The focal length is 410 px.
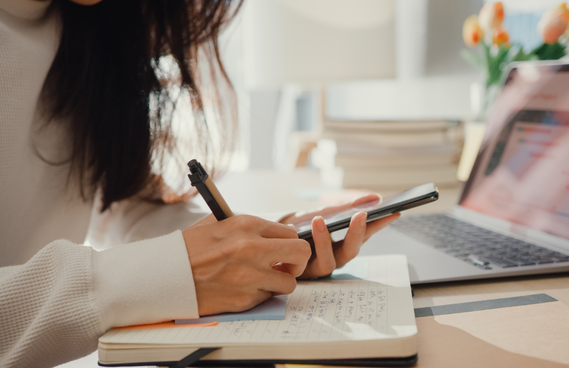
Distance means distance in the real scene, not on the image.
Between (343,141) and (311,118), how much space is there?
2.11 m

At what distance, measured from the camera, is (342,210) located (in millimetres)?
530

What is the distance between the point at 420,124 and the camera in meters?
1.06

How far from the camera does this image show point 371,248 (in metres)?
0.59

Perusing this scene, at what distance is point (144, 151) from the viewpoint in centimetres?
72

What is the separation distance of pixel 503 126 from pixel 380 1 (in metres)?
0.64

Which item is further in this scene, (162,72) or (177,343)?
(162,72)

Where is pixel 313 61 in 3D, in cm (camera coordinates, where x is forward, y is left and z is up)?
(121, -8, 36)

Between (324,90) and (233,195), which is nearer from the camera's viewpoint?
(233,195)

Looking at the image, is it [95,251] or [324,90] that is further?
[324,90]

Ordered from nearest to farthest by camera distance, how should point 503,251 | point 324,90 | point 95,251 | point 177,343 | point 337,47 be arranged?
point 177,343
point 95,251
point 503,251
point 337,47
point 324,90

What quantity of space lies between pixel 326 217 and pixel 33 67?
46 cm

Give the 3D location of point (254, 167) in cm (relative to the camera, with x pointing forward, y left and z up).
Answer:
(280, 20, 11)

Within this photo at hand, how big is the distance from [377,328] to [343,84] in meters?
2.10

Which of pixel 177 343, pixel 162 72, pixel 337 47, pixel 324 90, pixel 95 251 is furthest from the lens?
pixel 324 90

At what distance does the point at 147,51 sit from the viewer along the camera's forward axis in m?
0.75

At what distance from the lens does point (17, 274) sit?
0.34 metres

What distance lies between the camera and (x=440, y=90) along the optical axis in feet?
5.26

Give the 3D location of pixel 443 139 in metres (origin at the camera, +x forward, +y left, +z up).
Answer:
(1.09, -0.42, 0.12)

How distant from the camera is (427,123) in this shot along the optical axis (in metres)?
1.06

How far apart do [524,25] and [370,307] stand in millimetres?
1466

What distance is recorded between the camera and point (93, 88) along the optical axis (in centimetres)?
70

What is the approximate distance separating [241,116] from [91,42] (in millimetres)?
374
